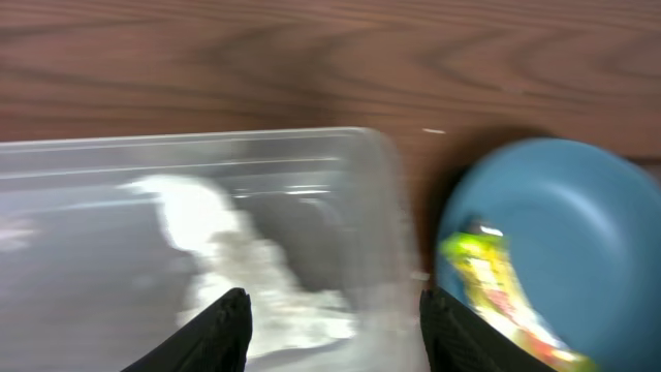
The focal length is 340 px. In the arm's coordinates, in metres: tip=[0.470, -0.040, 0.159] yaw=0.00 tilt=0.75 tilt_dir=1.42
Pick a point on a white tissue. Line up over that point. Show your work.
White tissue: pixel (304, 319)
Where the gripper would land: (305, 293)
Offset right in the picture: about 0.001 m
Offset up in the picture: about -0.015 m
Picture right, in the arm's axes = (cos(yaw), sin(yaw)) = (cos(0.00), sin(0.00)) = (1.000, 0.000)
Picture up, in the arm's axes = (-sin(yaw), cos(yaw)) = (0.000, 1.000)
Move = offset right * picture right + offset up * picture up = 0.001 * (1.000, 0.000) + (-0.015) * (0.000, 1.000) = (0.001, -0.015) m
Goal = tip + move = (0.470, -0.040) + (0.001, -0.015) = (0.471, -0.055) m
Distance to move = sqrt(0.001^2 + (-0.015)^2) = 0.015 m
Already lined up (within 0.02 m)? 0.015 < 0.02, so yes
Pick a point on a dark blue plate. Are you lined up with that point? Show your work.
Dark blue plate: pixel (570, 200)
Where the gripper would land: (305, 293)
Offset right in the picture: about 0.226 m
Offset up in the picture: about 0.075 m
Picture right, in the arm's axes = (cos(yaw), sin(yaw)) = (cos(0.00), sin(0.00)) = (1.000, 0.000)
Picture up, in the arm's axes = (-sin(yaw), cos(yaw)) = (0.000, 1.000)
Move = offset right * picture right + offset up * picture up = 0.226 * (1.000, 0.000) + 0.075 * (0.000, 1.000) = (0.226, 0.075) m
Goal = tip + move = (0.470, -0.040) + (0.226, 0.075) = (0.696, 0.035) m
Distance to move = sqrt(0.226^2 + 0.075^2) = 0.238 m
Lined up (within 0.02 m)? 0.238 >= 0.02, so no
